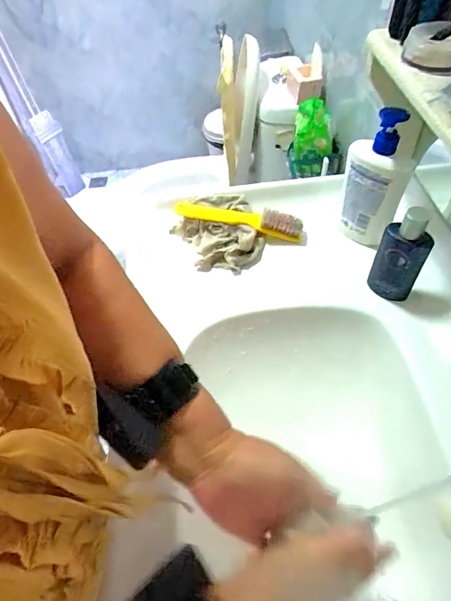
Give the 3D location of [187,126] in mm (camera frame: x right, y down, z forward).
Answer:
(-193, -884, 1980)

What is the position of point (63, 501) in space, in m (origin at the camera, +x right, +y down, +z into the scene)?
(-0.081, 0.101, 0.194)

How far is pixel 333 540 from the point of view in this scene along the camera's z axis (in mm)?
323

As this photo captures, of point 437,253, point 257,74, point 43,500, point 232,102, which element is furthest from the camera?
point 257,74

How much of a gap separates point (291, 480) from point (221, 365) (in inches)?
10.07

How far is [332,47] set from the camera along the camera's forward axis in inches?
45.74

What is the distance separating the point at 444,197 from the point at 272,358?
406mm

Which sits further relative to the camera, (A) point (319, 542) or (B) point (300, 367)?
(B) point (300, 367)

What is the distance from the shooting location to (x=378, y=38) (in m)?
0.46

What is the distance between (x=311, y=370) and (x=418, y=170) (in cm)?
38.1

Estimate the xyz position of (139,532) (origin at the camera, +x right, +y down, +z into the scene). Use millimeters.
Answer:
(-63, 170, 284)

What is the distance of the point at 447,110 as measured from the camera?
0.33 metres

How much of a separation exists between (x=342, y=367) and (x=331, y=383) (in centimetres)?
2.8

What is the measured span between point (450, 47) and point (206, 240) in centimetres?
38.0

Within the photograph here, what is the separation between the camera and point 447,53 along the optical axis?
0.38 m

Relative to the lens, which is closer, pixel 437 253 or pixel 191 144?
pixel 437 253

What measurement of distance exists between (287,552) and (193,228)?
0.47 m

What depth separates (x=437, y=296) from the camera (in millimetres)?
518

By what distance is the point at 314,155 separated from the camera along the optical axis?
0.95 m

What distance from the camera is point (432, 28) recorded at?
39.7 cm

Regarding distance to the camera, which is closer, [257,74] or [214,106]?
[257,74]

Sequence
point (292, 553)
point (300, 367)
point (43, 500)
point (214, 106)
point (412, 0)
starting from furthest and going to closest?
1. point (214, 106)
2. point (300, 367)
3. point (412, 0)
4. point (292, 553)
5. point (43, 500)

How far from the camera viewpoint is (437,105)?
34.3 centimetres
